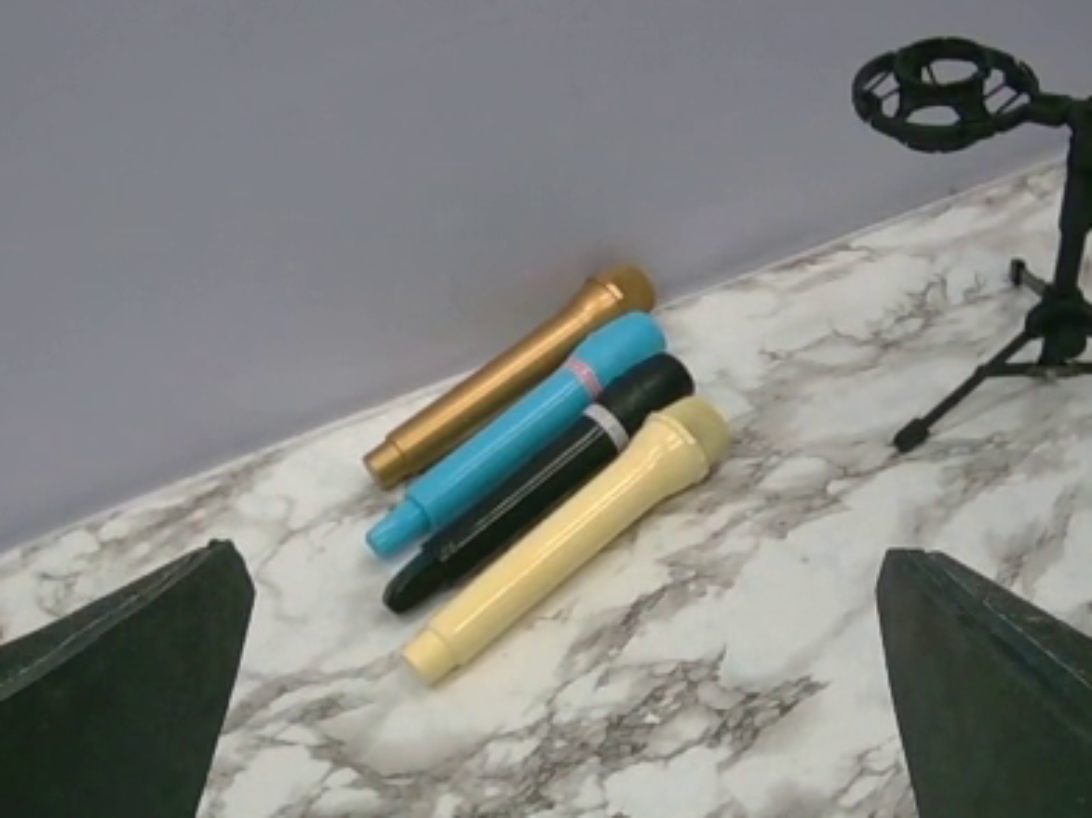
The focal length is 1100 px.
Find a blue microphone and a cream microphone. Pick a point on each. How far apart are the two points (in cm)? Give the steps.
Blue microphone: at (462, 478), depth ~ 65.9 cm
Cream microphone: at (685, 436), depth ~ 64.1 cm
Offset across the image ~ 13.5 cm
Depth offset = 65.9 - 64.1 = 1.8 cm
Total distance = sqrt(offset across the image**2 + depth offset**2) = sqrt(13.5**2 + 1.8**2) = 13.6 cm
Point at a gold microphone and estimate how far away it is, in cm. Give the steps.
Location: (613, 291)
Edges: (369, 472), (644, 276)
Apparent size = sqrt((644 - 369)**2 + (472 - 276)**2) = 338 px
Real size ~ 23.1 cm
Distance = focal length * real size / apparent size = 1100 * 23.1 / 338 = 75.2 cm
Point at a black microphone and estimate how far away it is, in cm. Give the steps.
Location: (587, 445)
Edges: (392, 610), (679, 363)
Apparent size = sqrt((679 - 392)**2 + (610 - 363)**2) = 379 px
Real size ~ 23.3 cm
Distance = focal length * real size / apparent size = 1100 * 23.3 / 379 = 67.6 cm
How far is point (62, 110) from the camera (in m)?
0.569
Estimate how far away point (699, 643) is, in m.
0.594
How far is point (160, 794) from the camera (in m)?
0.121
